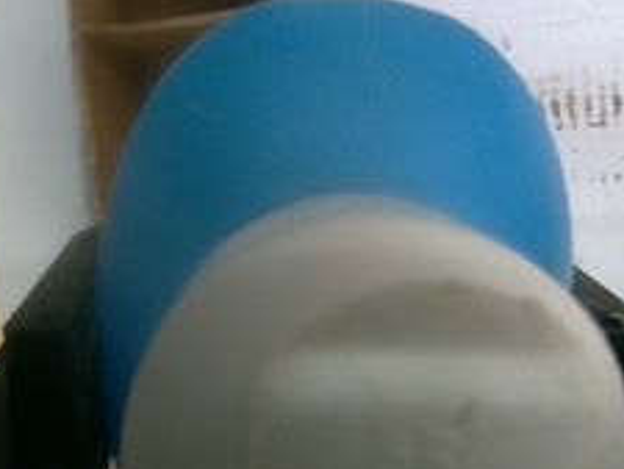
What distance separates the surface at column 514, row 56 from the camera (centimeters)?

46.0 centimeters.

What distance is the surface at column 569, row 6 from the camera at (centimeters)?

45.8 centimeters.

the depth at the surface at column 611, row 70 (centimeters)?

46.8 centimeters.

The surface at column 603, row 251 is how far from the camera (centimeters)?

49.1 centimeters.

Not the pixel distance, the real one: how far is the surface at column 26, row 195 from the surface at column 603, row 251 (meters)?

0.449 meters.

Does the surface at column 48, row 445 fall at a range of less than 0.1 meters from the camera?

Yes.

